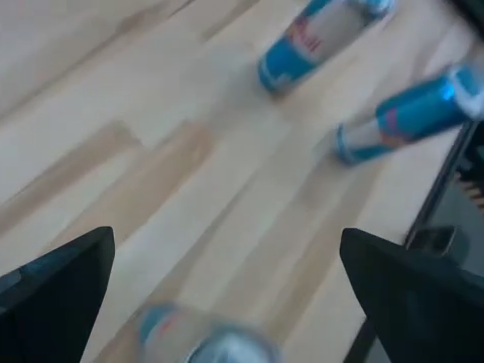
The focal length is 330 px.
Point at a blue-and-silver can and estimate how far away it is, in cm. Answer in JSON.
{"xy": [452, 99], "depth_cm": 25.5}
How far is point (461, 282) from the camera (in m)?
0.07
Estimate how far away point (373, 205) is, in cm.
37.7
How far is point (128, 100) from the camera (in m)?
0.30
